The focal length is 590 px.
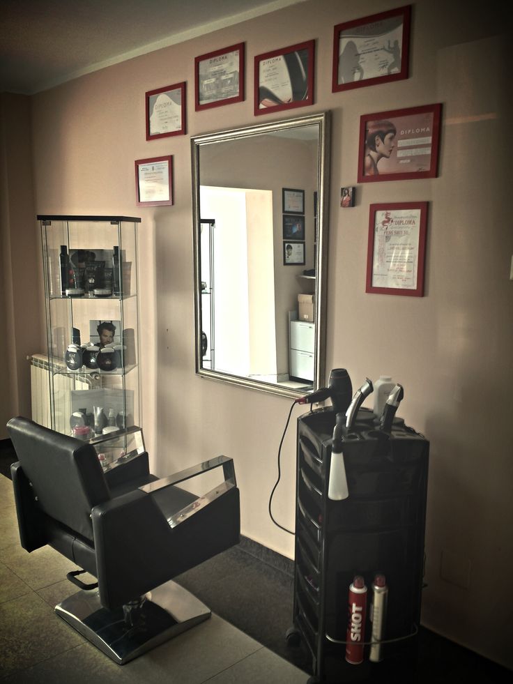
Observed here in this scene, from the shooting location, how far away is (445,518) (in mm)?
2264

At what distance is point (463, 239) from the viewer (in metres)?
2.11

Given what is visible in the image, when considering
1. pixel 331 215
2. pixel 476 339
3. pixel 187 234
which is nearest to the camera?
pixel 476 339

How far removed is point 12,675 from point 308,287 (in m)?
1.91

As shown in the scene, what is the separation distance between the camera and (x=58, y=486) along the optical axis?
7.28 feet

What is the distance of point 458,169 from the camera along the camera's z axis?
6.88 feet

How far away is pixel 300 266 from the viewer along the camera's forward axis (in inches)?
104

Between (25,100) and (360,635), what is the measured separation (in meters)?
4.13

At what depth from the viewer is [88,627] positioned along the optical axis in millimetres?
2416

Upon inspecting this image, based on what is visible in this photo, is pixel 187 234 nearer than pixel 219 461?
No

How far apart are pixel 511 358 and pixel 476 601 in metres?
0.94

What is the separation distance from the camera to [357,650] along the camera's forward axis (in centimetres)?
203

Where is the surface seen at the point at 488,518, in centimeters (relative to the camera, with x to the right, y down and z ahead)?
(84, 64, 215)

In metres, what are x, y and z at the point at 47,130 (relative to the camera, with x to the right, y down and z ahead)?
(-1.48, -1.49, 4.18)

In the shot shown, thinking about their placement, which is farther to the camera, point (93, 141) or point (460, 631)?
point (93, 141)

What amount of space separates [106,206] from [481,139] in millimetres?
2446

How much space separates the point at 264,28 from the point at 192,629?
2.63 metres

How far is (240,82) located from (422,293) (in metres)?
1.37

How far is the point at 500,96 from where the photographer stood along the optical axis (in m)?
1.96

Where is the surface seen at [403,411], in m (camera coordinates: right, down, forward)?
(0.58, 0.28, 2.34)

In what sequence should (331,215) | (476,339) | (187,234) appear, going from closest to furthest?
(476,339) → (331,215) → (187,234)

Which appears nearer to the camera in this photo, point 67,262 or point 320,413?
point 320,413

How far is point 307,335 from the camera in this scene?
2.65 m
